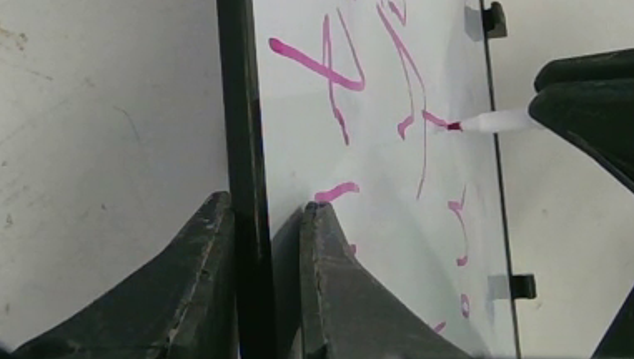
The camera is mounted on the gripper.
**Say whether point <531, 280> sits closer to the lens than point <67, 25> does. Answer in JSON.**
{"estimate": false}

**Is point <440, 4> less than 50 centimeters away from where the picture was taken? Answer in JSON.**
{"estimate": true}

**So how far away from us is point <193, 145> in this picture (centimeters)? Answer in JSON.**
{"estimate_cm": 32.9}

